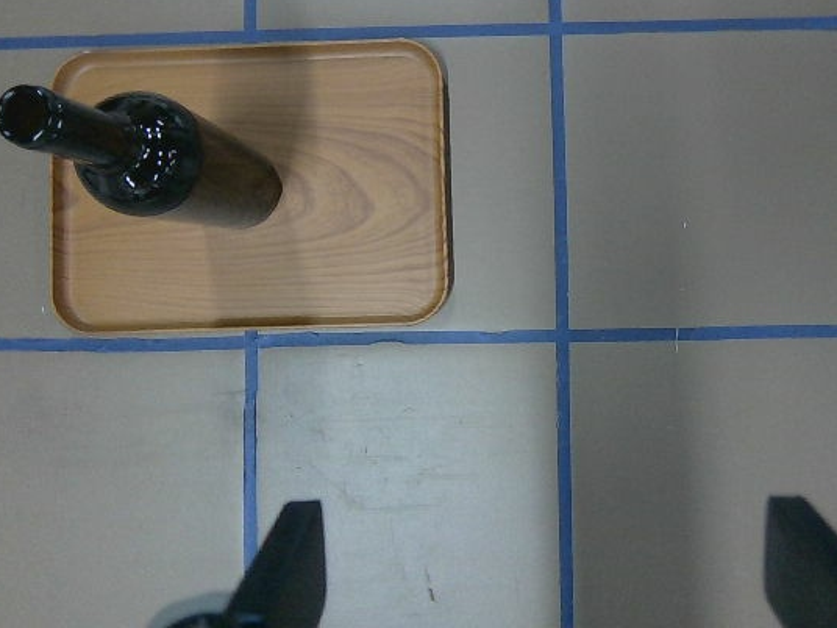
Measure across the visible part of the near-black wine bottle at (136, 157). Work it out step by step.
Physical size: about 6.7 cm
Edge pixels: (130, 213), (145, 93)
Size in the image = sqrt((145 - 130)^2 + (213 - 93)^2) = 121 px
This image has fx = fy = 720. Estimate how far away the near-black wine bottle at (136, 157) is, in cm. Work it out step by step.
Depth = focal length * physical size / size in the image = 720 * 6.7 / 121 = 39.9 cm
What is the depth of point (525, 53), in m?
0.564
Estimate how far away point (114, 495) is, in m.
0.556
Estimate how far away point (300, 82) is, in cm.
56.6
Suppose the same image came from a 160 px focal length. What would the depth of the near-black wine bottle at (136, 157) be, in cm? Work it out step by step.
Depth = focal length * physical size / size in the image = 160 * 6.7 / 121 = 8.9 cm
